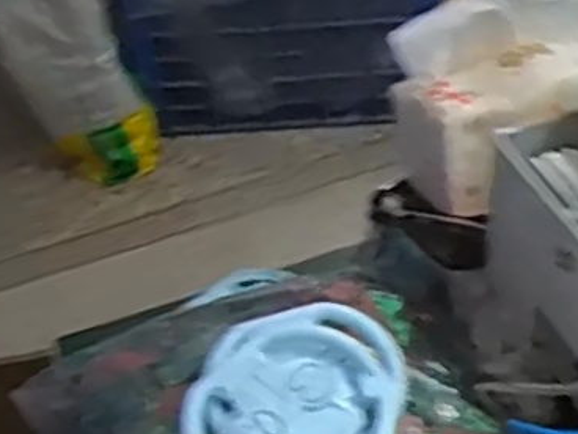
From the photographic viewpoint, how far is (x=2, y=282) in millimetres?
1870

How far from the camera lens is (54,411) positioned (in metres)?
0.62

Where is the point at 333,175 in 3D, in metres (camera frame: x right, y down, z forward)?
(0.089, -0.083, 1.976)

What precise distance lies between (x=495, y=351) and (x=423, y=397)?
0.14 metres

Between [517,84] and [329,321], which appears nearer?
[329,321]

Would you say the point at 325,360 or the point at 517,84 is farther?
the point at 517,84

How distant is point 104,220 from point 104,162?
11.2cm

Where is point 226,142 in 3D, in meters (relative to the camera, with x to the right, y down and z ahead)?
(-0.127, -0.154, 2.066)

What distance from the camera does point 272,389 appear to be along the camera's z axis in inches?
19.86

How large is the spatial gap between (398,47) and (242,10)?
4.102ft

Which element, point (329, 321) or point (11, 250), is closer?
point (329, 321)

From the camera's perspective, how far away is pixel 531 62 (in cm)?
62.6

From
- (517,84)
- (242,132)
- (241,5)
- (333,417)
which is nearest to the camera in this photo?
(333,417)

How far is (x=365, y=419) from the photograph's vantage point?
19.69 inches

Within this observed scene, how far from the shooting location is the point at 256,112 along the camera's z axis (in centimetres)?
203.5

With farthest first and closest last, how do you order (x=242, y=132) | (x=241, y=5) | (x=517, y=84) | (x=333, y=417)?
(x=242, y=132) > (x=241, y=5) > (x=517, y=84) > (x=333, y=417)

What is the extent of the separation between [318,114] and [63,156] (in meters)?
0.51

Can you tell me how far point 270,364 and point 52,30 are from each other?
139.0 centimetres

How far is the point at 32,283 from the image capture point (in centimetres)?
187.5

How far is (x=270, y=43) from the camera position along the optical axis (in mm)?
1897

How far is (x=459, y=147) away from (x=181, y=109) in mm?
1464

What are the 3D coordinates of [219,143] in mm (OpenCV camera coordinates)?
(-143, -151, 2065)

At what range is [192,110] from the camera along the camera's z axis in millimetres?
2039
